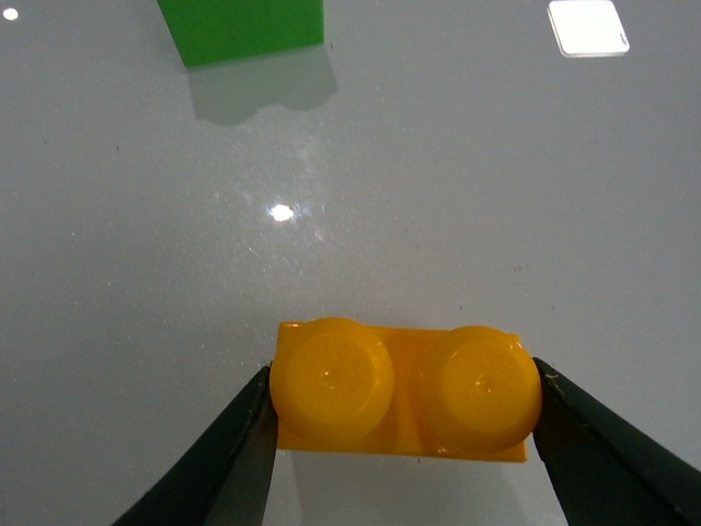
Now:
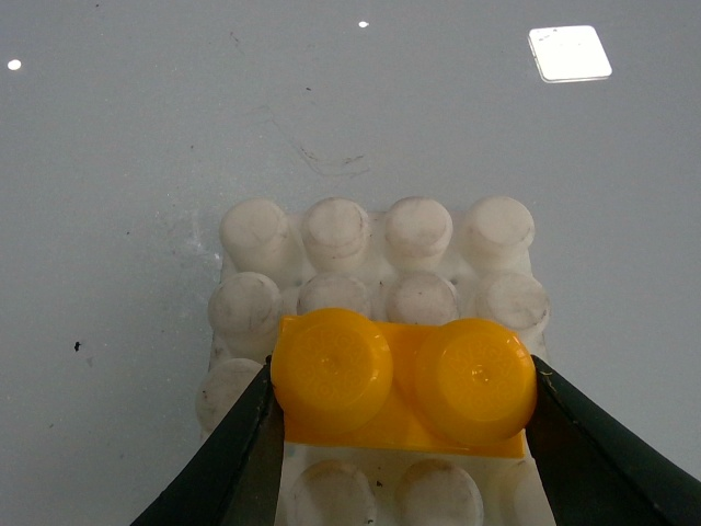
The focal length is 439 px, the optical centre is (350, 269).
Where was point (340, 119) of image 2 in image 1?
out of view
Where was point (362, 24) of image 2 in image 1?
out of view
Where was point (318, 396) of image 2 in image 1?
moved
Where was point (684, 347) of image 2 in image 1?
out of view
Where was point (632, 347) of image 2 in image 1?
out of view
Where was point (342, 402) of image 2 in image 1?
moved
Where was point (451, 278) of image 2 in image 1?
out of view
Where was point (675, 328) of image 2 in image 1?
out of view
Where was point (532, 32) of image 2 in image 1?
out of view
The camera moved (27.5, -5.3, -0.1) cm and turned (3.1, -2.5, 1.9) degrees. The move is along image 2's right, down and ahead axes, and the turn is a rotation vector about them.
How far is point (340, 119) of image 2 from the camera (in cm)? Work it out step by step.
Match in image 1: out of view, so can't triangulate
Depth by eye ≈ 21.9 cm
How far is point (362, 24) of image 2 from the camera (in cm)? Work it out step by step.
Match in image 1: out of view, so can't triangulate
Depth by eye ≈ 24.8 cm
